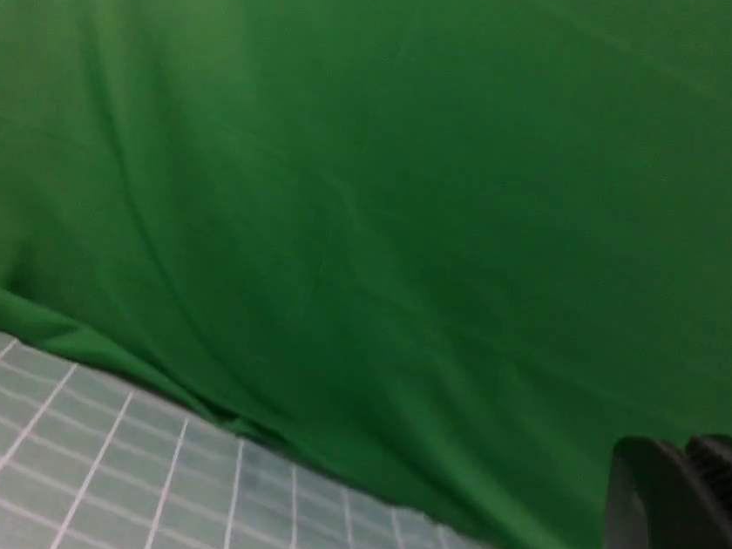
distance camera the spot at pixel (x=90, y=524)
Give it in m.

0.438

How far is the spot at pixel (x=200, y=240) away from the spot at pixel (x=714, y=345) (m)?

0.443

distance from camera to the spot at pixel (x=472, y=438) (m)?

0.686

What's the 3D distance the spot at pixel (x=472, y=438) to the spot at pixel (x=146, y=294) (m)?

0.303

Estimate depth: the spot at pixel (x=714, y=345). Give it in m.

0.679

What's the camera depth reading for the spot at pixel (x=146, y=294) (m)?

0.633

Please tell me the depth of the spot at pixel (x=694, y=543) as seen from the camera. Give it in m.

0.088

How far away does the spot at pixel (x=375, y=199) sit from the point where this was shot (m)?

0.637

